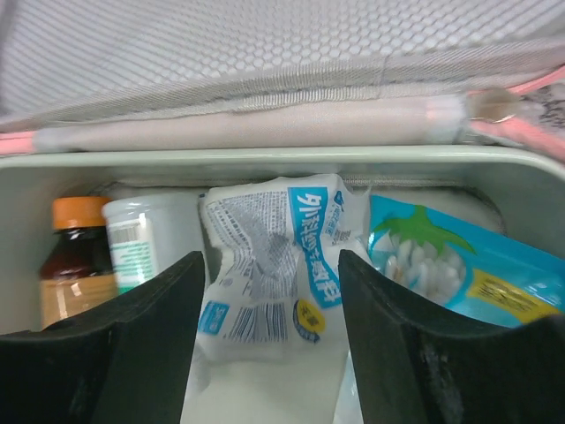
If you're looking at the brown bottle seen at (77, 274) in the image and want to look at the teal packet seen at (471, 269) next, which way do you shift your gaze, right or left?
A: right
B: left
A

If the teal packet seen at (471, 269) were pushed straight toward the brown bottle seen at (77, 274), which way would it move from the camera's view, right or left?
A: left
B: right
A

